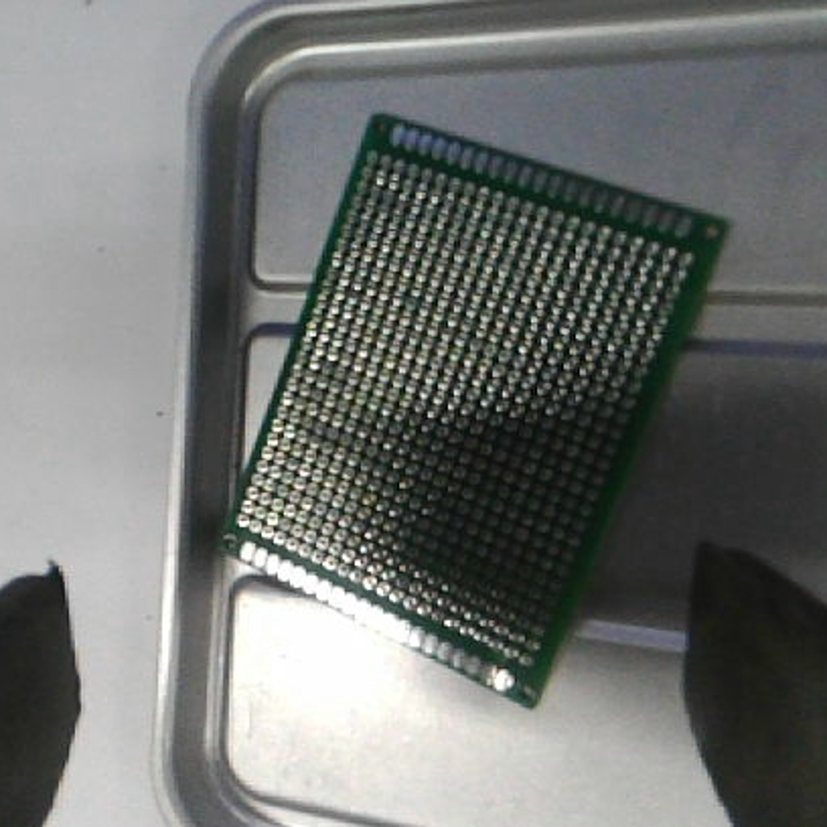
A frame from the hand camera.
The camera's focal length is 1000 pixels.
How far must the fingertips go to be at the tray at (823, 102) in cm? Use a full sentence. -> The Euclidean distance from the gripper fingertips to the tray is 10.1 centimeters.
